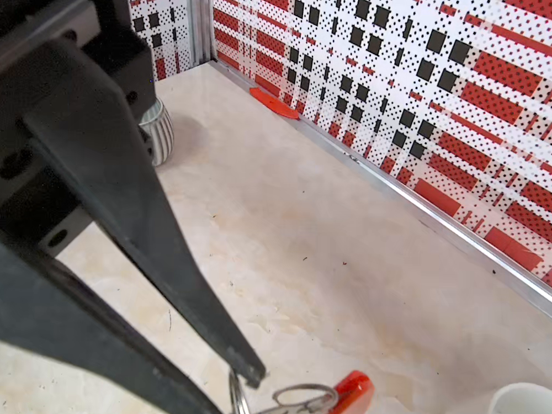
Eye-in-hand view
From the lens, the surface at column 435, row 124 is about 52.4 cm away.
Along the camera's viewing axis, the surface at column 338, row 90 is 61.8 cm out.
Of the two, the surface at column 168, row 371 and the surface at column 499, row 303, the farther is the surface at column 499, row 303.
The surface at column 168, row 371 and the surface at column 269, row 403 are 28.6 cm apart.
